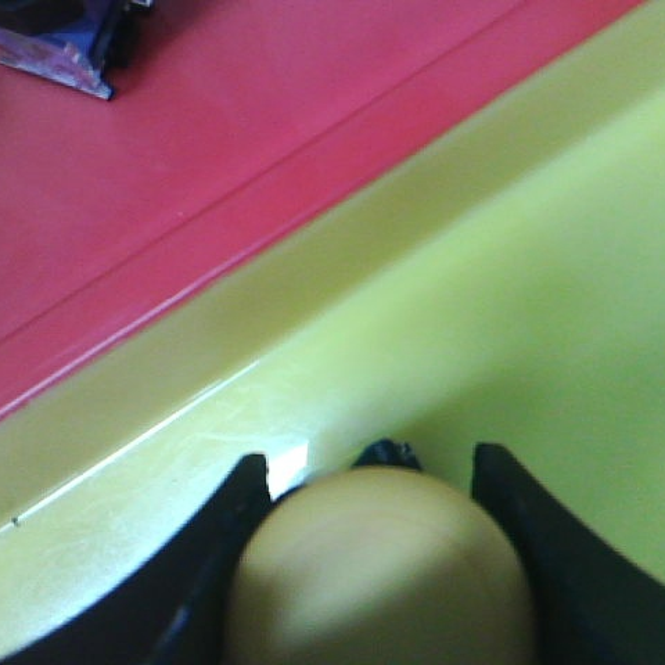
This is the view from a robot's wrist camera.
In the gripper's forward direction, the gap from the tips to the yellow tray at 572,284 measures seven centimetres.
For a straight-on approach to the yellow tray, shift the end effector five centimetres right and two centimetres up.
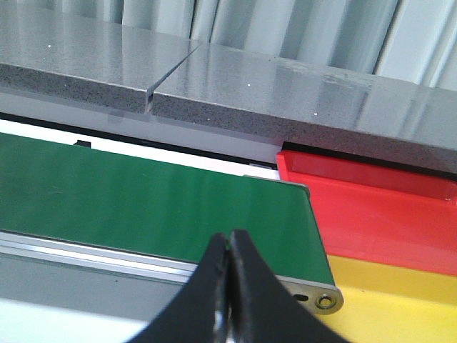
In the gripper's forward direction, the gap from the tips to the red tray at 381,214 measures thirty-four centimetres.
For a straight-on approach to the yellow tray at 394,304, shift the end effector sixteen centimetres right and eighteen centimetres down.
